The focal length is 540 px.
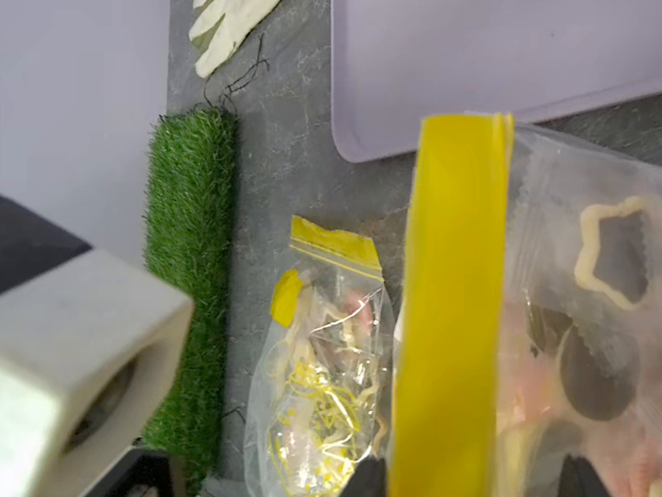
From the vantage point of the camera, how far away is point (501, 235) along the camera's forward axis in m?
0.085

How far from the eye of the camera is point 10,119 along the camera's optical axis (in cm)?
73.1

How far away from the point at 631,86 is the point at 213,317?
0.458 metres

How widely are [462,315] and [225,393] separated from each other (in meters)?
0.539

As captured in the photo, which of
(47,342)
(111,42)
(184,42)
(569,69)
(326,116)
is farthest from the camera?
(111,42)

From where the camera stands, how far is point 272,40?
52.5 centimetres

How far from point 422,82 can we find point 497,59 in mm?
63

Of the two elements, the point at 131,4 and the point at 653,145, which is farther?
the point at 131,4

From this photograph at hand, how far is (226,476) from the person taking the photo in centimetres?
58.7

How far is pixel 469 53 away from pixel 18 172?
60.8 cm

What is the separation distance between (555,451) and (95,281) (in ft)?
0.444

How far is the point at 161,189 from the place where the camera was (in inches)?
25.14

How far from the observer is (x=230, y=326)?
23.12 inches

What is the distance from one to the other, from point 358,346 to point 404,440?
275mm

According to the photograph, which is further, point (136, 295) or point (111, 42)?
point (111, 42)

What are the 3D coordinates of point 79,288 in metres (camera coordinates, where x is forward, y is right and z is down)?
(0.092, -0.035, 0.005)

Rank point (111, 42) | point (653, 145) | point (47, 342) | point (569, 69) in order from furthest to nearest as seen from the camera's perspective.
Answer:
point (111, 42)
point (569, 69)
point (653, 145)
point (47, 342)

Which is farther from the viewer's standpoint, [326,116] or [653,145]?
[326,116]

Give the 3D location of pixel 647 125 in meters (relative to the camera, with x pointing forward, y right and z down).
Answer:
(0.219, 0.145, -0.052)

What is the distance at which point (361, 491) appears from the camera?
8.8 cm

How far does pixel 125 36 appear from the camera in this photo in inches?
30.90

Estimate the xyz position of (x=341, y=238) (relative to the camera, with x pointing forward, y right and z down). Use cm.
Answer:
(37.7, 1.1, -0.8)

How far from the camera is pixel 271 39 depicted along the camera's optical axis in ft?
1.724
